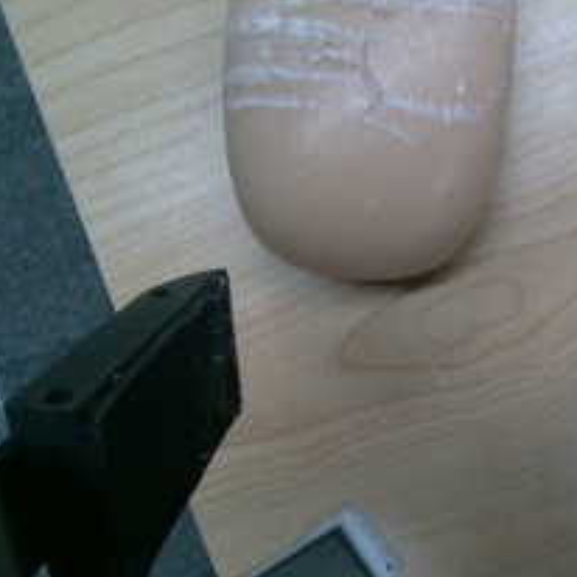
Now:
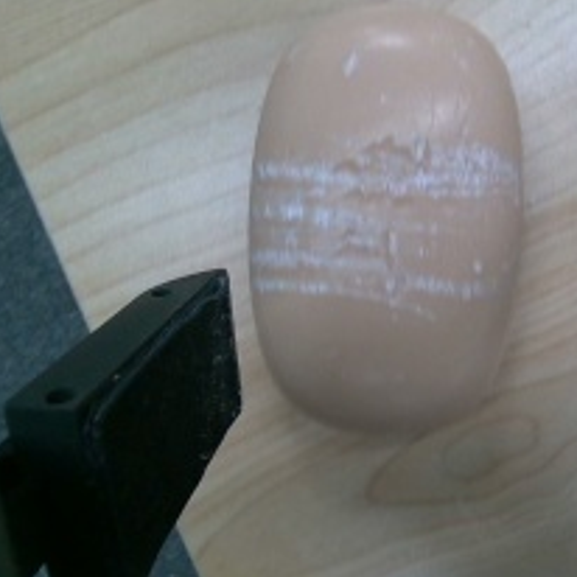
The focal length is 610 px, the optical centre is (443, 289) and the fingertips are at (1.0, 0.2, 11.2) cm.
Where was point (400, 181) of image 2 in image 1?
out of view
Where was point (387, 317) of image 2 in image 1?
[362, 136]
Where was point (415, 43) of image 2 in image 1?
out of view
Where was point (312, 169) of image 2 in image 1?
out of view
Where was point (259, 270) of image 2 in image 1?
[231, 88]
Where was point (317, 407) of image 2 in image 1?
[289, 245]
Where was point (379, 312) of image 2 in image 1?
[353, 129]
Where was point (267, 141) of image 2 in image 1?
out of view
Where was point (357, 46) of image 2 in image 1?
out of view
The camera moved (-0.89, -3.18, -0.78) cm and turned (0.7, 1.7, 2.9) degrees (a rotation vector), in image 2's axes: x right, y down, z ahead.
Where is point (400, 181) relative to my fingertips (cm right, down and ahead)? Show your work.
In image 1: out of view, so can't triangulate
Depth: about 12.0 cm
Right of the camera = (x - centre x) * depth / focal length = (400 - 443) * 12.0 / 610 = -0.8 cm
Down from the camera = (y - centre y) * depth / focal length = (181 - 289) * 12.0 / 610 = -2.1 cm
From the fingertips = (right, down, depth) - fingertips = (-0.8, -2.1, 12.0) - (1.0, 0.2, 11.2) = (-1.8, -2.3, 0.8) cm
Between the fingers? no
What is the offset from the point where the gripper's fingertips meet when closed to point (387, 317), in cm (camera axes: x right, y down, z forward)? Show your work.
In image 1: (362, 136)
Lens distortion: small
With the camera's turn undone = (362, 136) rotated by (-0.7, -1.7, -2.9) degrees = (336, 148)
Disparity in y = 148 - 317 = -169 px
Pixels from centre = 148 - 289 = -141 px
Depth = (focal length * move down - pixels from centre * move ahead) / disparity = (610 * (-3.18) - (-141) * (-0.78)) / (-169) = (-1939.8 - 109.98) / (-169) = -2049.78 / (-169) = 12.1 cm
Right of the camera = (x - centre x) * depth / focal length = (387 - 443) * 12.1 / 610 = -1.1 cm
Down from the camera = (y - centre y) * depth / focal length = (317 - 289) * 12.1 / 610 = 0.6 cm
From the fingertips = (right, down, depth) - fingertips = (-1.1, 0.6, 12.1) - (1.0, 0.2, 11.2) = (-2.1, 0.4, 0.9) cm
Between the fingers? maybe
